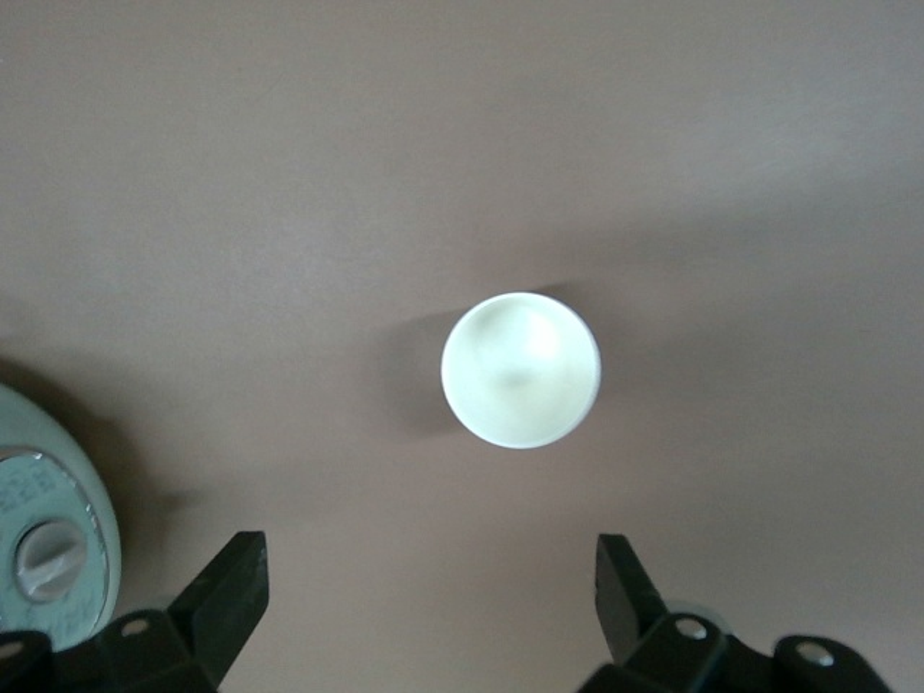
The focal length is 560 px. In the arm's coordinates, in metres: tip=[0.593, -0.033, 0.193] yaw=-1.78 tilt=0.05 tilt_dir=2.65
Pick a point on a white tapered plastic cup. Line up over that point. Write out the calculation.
White tapered plastic cup: at (521, 354)
Spot straight below the gripper: (455, 407)
Offset right in the picture ≈ 0.043 m
Offset up in the picture ≈ 0.035 m
Picture right, in the arm's axes = (cos(yaw), sin(yaw)) = (cos(-1.78), sin(-1.78)) = (-0.208, -0.978)
Picture up, in the arm's axes = (-sin(yaw), cos(yaw)) = (0.978, -0.208)
Move = offset right * picture right + offset up * picture up = 0.043 * (-0.208, -0.978) + 0.035 * (0.978, -0.208) = (0.025, -0.049) m
Target = tip + move = (0.593, -0.033) + (0.025, -0.049) = (0.618, -0.082) m
Distance to move = sqrt(0.025^2 + (-0.049)^2) = 0.055 m
Lined up before moving (within 0.02 m)? 0.055 >= 0.02, so no
